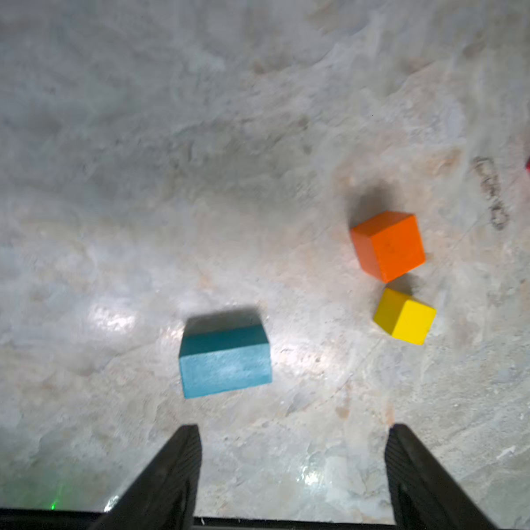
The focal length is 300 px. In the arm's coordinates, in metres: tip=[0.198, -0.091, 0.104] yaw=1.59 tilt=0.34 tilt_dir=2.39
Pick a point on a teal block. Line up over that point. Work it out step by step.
Teal block: at (225, 362)
Where the gripper would land: (256, 326)
Error right in the image ~ -0.019 m
Error up in the image ~ -0.014 m
Image right, in the arm's axes = (cos(yaw), sin(yaw)) = (cos(1.59), sin(1.59)) = (-0.019, 1.000)
Image up, in the arm's axes = (-sin(yaw), cos(yaw)) = (-1.000, -0.019)
Move = error right * image right + error up * image up = -0.019 * (-0.019, 1.000) + (-0.014) * (-1.000, -0.019) = (0.014, -0.019) m
Target = tip + move = (0.198, -0.091) + (0.014, -0.019) = (0.212, -0.110) m
Length of the move = sqrt(0.014**2 + (-0.019)**2) = 0.024 m
Lined up already (within 0.02 m)? 0.024 >= 0.02, so no
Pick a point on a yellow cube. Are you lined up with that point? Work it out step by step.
Yellow cube: at (405, 316)
Where the gripper would land: (256, 326)
Error right in the image ~ 0.091 m
Error up in the image ~ 0.002 m
Image right, in the arm's axes = (cos(yaw), sin(yaw)) = (cos(1.59), sin(1.59)) = (-0.019, 1.000)
Image up, in the arm's axes = (-sin(yaw), cos(yaw)) = (-1.000, -0.019)
Move = error right * image right + error up * image up = 0.091 * (-0.019, 1.000) + 0.002 * (-1.000, -0.019) = (-0.004, 0.091) m
Target = tip + move = (0.198, -0.091) + (-0.004, 0.091) = (0.194, 0.000) m
Length of the move = sqrt((-0.004)**2 + 0.091**2) = 0.091 m
Lined up (within 0.02 m)? 0.091 >= 0.02, so no
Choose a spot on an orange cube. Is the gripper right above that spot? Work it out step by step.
Orange cube: at (388, 245)
Where the gripper would land: (256, 326)
Error right in the image ~ 0.073 m
Error up in the image ~ 0.046 m
Image right, in the arm's axes = (cos(yaw), sin(yaw)) = (cos(1.59), sin(1.59)) = (-0.019, 1.000)
Image up, in the arm's axes = (-sin(yaw), cos(yaw)) = (-1.000, -0.019)
Move = error right * image right + error up * image up = 0.073 * (-0.019, 1.000) + 0.046 * (-1.000, -0.019) = (-0.047, 0.072) m
Target = tip + move = (0.198, -0.091) + (-0.047, 0.072) = (0.151, -0.019) m
Length of the move = sqrt((-0.047)**2 + 0.072**2) = 0.086 m
Lined up (within 0.02 m)? 0.086 >= 0.02, so no
